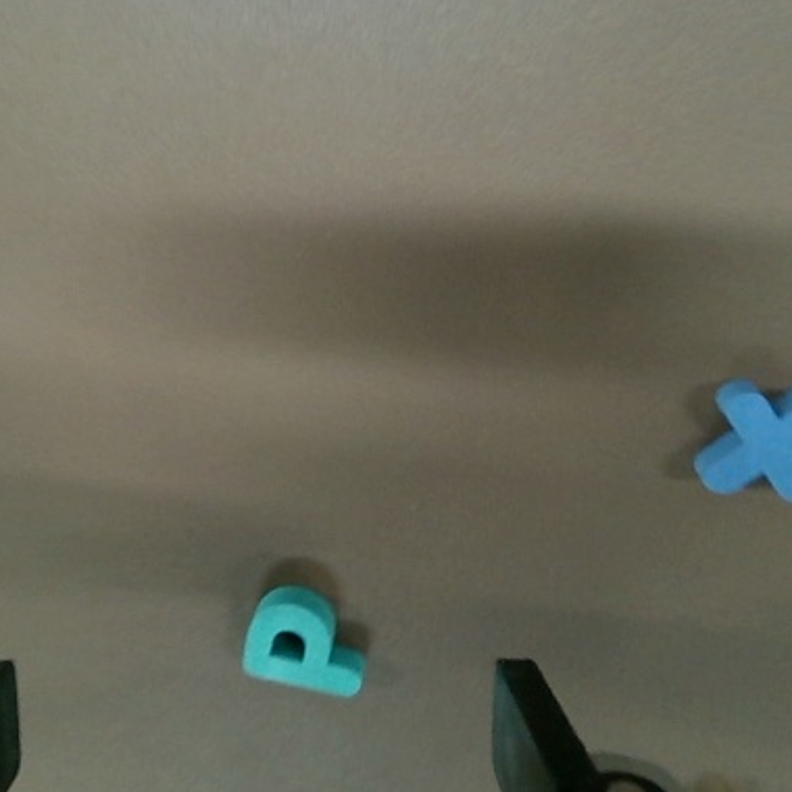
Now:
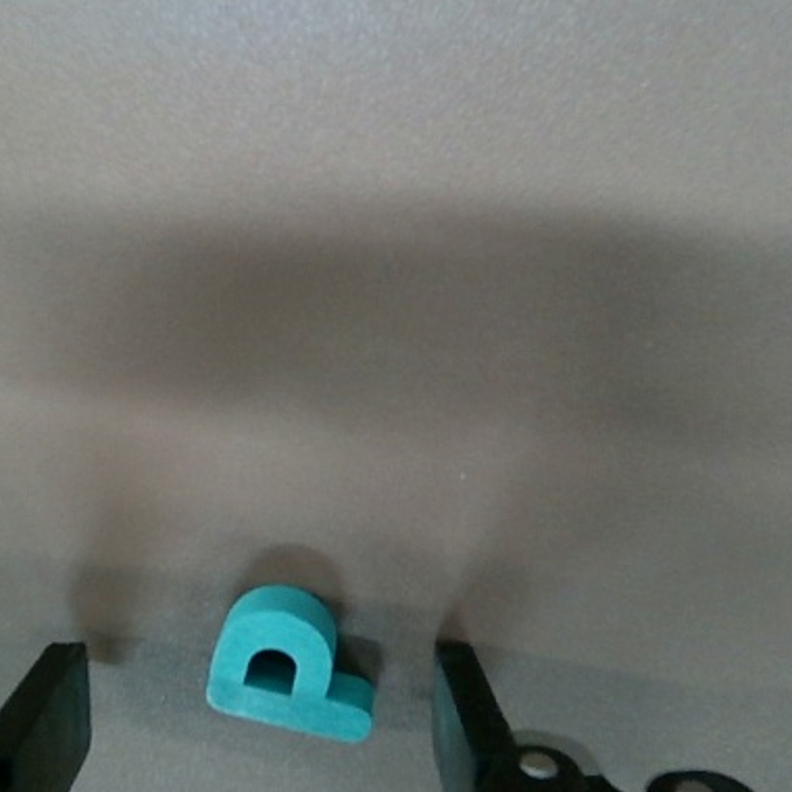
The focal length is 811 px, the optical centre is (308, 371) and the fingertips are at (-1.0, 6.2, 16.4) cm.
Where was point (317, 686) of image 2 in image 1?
[321, 656]
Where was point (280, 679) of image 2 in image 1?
[295, 652]
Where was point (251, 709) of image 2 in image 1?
[275, 673]
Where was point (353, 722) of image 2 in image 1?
[347, 681]
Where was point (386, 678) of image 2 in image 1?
[373, 650]
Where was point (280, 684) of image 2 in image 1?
[295, 656]
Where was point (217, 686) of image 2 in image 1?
[251, 658]
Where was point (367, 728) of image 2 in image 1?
[358, 685]
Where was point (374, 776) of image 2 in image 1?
[366, 720]
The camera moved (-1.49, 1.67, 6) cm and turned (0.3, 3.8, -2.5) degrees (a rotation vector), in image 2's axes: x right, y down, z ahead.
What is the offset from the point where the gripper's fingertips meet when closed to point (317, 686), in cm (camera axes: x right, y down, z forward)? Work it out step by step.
Match in image 1: (321, 656)
Lens distortion: small
With the camera's turn undone = (321, 656) rotated by (-0.3, -3.8, 2.5) degrees = (255, 660)
Disparity in x = 255 - 317 = -62 px
Pixels from centre = 255 - 308 = -53 px
Depth = (focal length * move right - pixels from centre * move ahead) / disparity = (811 * (-1.49) - (-53) * 6) / (-62) = (-1208.39 - (-318)) / (-62) = -890.39 / (-62) = 14.4 cm
Right of the camera = (x - centre x) * depth / focal length = (317 - 308) * 14.4 / 811 = 0.2 cm
Down from the camera = (y - centre y) * depth / focal length = (686 - 371) * 14.4 / 811 = 5.6 cm
Offset = (right, down, depth) - fingertips = (0.2, 5.6, 14.4) - (-1.0, 6.2, 16.4) = (1.2, -0.6, -2.0) cm
Would the fingertips close on that exact spot? yes
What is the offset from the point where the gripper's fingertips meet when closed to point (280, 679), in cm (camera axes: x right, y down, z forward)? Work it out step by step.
Match in image 1: (295, 652)
Lens distortion: small
With the camera's turn undone = (295, 652) rotated by (-0.3, -3.8, 2.5) degrees = (229, 656)
Disparity in x = 229 - 280 = -51 px
Pixels from centre = 229 - 308 = -79 px
Depth = (focal length * move right - pixels from centre * move ahead) / disparity = (811 * (-1.49) - (-79) * 6) / (-51) = (-1208.39 - (-474)) / (-51) = -734.39 / (-51) = 14.4 cm
Right of the camera = (x - centre x) * depth / focal length = (280 - 308) * 14.4 / 811 = -0.5 cm
Down from the camera = (y - centre y) * depth / focal length = (679 - 371) * 14.4 / 811 = 5.5 cm
Offset = (right, down, depth) - fingertips = (-0.5, 5.5, 14.4) - (-1.0, 6.2, 16.4) = (0.5, -0.7, -2.0) cm
Would the fingertips close on that exact spot? yes
